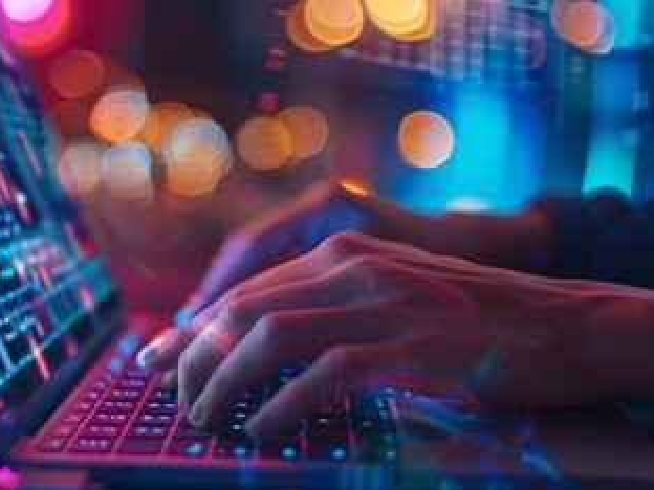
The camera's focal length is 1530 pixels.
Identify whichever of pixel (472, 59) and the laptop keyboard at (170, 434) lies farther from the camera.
pixel (472, 59)
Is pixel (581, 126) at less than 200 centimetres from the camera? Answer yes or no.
yes
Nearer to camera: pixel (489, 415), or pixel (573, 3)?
pixel (489, 415)
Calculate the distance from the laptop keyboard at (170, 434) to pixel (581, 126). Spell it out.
thirty-three centimetres
